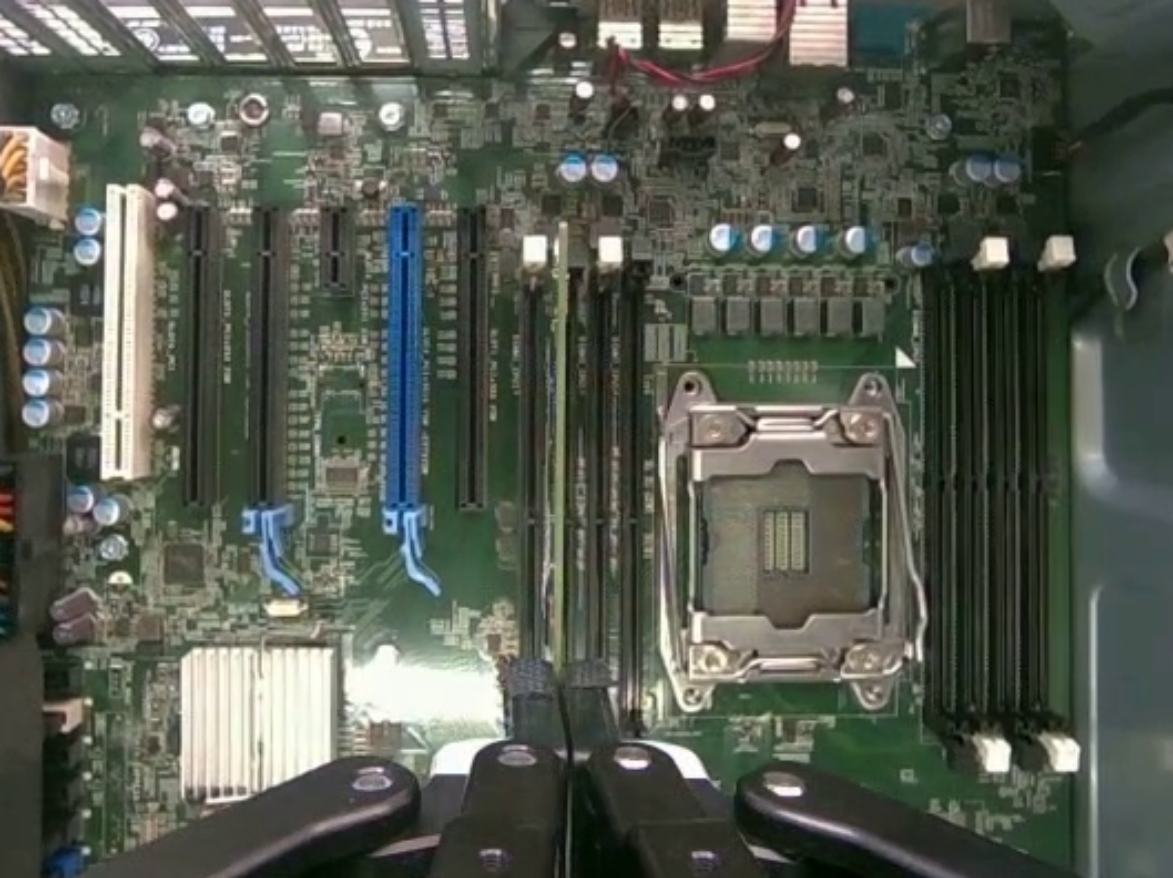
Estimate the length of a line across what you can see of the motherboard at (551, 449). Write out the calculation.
Physical size ≈ 31.0 cm
Opposite edges: (66, 455), (1066, 444)
Size in the image = √((1066 - 66)² + (455 - 444)²) = 1000 px
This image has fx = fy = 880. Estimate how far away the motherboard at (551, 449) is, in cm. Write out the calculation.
Depth = focal length × physical size / size in the image = 880 × 31.0 / 1000 = 27.3 cm
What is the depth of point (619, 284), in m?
0.27
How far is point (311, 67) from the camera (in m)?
0.27
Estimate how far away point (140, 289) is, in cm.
25.9
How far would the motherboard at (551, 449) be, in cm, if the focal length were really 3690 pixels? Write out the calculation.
Depth = focal length × physical size / size in the image = 3690 × 31.0 / 1000 = 114.4 cm
